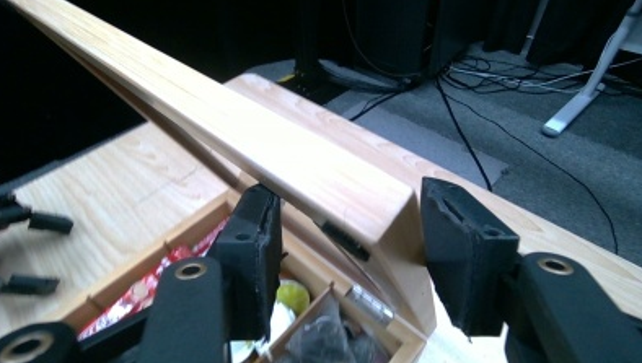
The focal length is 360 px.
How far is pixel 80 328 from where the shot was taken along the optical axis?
0.28m

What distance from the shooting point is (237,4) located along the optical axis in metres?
1.39

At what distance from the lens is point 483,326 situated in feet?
0.25

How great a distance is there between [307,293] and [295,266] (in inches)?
1.02

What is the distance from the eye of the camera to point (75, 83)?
1124mm

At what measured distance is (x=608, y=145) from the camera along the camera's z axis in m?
1.39

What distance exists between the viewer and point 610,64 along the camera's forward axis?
57.73 inches

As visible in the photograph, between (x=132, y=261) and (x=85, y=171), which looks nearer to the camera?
(x=132, y=261)

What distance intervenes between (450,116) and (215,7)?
106.6cm

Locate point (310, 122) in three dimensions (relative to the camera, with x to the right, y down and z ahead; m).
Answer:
(-0.016, -0.091, 0.548)

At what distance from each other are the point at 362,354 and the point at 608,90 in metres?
1.96

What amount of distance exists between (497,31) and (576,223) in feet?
3.94

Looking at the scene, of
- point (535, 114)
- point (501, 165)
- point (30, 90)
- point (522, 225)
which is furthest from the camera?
point (535, 114)

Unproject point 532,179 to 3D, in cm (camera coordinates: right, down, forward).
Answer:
(77.2, -0.6, 128.7)

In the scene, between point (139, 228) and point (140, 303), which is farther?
point (139, 228)

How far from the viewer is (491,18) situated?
1.86m

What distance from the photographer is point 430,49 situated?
5.271 feet
